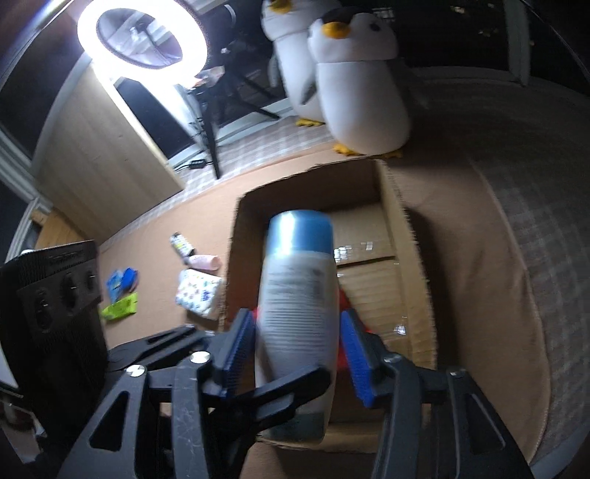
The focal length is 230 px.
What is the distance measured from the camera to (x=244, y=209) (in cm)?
26.4

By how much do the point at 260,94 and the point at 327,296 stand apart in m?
0.512

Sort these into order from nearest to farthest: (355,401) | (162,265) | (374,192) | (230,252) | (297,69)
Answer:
1. (355,401)
2. (230,252)
3. (374,192)
4. (297,69)
5. (162,265)

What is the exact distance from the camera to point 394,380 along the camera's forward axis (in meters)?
0.064

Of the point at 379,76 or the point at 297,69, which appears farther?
the point at 297,69

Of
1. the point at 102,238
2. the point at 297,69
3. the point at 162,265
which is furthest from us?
the point at 102,238

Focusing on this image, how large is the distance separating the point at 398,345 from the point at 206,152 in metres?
0.578

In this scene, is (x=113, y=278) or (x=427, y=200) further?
(x=113, y=278)

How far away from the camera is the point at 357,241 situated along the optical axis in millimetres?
243

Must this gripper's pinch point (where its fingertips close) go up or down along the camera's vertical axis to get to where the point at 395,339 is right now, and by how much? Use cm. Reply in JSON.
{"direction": "down", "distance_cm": 4.1}

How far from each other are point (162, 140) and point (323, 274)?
64.9 centimetres

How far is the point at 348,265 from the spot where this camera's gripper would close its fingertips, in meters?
0.124

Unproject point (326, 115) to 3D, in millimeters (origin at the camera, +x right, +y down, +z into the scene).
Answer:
(41, -192, 266)

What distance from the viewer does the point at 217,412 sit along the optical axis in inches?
2.40

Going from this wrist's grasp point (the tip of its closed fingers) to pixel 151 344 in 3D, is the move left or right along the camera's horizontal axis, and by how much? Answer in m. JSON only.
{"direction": "left", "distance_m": 0.102}

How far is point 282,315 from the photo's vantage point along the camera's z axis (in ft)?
0.313

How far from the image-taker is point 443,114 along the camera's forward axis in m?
0.280

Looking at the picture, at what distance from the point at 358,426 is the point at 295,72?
0.471 m

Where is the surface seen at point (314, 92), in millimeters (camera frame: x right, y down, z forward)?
(26, -231, 262)

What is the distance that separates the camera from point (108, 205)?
49.1 centimetres

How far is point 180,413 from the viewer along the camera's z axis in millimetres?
45

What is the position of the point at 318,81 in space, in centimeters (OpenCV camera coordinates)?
(2.8, -22.2, 22.8)

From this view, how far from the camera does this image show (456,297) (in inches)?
7.07

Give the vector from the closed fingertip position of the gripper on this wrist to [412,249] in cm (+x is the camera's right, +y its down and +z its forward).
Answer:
(9.0, -4.1, 3.3)

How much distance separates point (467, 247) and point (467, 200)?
0.065 metres

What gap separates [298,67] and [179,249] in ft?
1.201
